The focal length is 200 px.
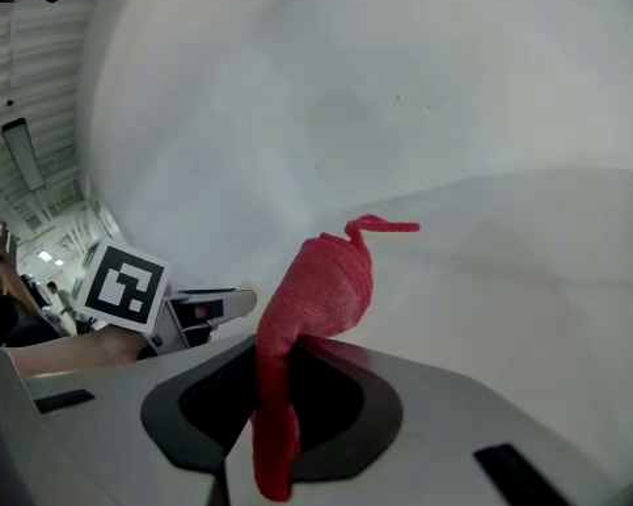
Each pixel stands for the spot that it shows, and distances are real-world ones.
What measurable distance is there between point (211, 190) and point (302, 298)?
29.17 inches

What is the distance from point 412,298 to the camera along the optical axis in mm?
233

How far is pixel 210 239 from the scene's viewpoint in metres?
0.858

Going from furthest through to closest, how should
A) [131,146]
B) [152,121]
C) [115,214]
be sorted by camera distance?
[115,214] → [131,146] → [152,121]

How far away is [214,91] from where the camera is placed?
16.88 inches

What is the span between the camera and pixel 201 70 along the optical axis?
39.0 centimetres

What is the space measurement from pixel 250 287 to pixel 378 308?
0.279m

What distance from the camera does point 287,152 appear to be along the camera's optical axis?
0.496 metres

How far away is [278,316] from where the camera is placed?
0.315 feet

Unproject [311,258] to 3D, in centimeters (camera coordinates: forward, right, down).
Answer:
(10.5, -0.3, 0.3)

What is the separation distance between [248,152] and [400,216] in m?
0.461

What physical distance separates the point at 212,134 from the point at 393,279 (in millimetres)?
662

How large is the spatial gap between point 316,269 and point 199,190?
0.800 metres

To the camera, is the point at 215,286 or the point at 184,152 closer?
the point at 215,286

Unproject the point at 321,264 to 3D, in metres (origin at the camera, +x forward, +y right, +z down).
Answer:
(0.104, 0.003, 0.006)

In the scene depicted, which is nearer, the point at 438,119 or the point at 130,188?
the point at 438,119

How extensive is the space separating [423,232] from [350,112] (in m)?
0.308

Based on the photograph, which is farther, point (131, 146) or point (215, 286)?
point (131, 146)

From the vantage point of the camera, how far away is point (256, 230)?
0.707 m

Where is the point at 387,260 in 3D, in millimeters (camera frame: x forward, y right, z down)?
(309, 111, 12)

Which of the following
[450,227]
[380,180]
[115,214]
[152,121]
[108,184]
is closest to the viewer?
[450,227]

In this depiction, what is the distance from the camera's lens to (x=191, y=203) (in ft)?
2.484

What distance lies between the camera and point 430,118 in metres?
0.344
